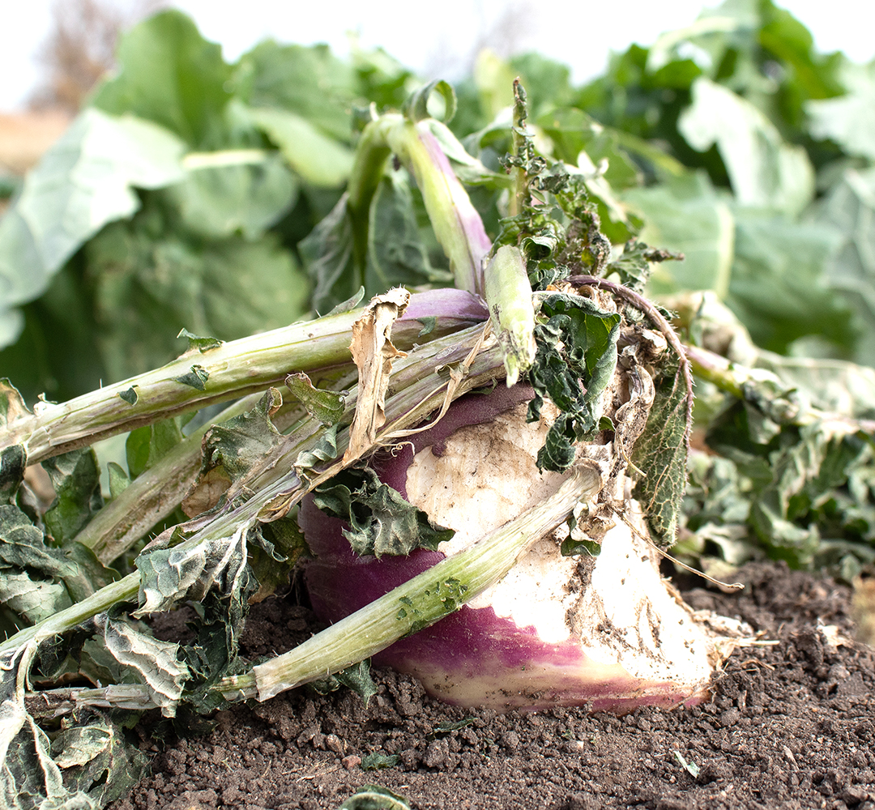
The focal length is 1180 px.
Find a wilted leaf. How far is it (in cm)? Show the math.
Pixel: (373, 365)
Opposite edges: (357, 457), (386, 292)
Size in pixels = sqrt((386 - 357)**2 + (457 - 292)**2) = 168 px
Physical size ~ 4.3 cm
Distance = focal length * physical size / size in pixels = 1180 * 4.3 / 168 = 30.2 cm
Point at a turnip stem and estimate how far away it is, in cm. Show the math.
Pixel: (411, 600)
Opposite edges: (228, 697), (598, 488)
Size in pixels = sqrt((598 - 228)**2 + (697 - 488)**2) = 425 px
Physical size ~ 11.1 cm
Distance = focal length * physical size / size in pixels = 1180 * 11.1 / 425 = 30.8 cm
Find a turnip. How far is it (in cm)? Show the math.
Pixel: (544, 593)
Opposite edges: (317, 495), (706, 684)
Size in pixels = sqrt((706 - 317)**2 + (684 - 495)**2) = 432 px
Physical size ~ 12.0 cm
Distance = focal length * physical size / size in pixels = 1180 * 12.0 / 432 = 32.8 cm
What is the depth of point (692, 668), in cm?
33.8
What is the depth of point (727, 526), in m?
0.451
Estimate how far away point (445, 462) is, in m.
0.329
